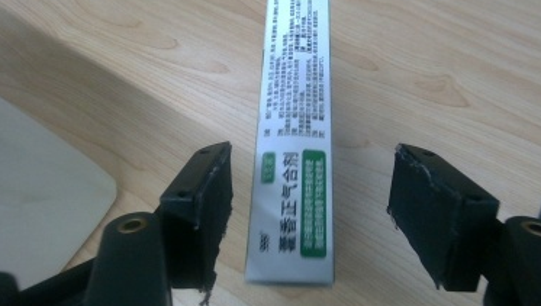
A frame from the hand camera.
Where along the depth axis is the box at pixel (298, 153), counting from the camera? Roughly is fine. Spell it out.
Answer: Eleven centimetres
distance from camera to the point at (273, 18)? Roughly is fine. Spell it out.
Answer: Thirteen centimetres
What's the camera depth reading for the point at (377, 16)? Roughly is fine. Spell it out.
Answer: Twenty-five centimetres
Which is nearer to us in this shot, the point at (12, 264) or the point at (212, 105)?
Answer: The point at (12, 264)
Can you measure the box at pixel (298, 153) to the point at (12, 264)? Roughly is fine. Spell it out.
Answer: Fifteen centimetres
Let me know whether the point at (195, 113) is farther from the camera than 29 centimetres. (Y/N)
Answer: N
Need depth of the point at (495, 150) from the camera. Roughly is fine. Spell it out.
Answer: Twenty centimetres
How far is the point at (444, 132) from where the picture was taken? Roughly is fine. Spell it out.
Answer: Twenty-one centimetres
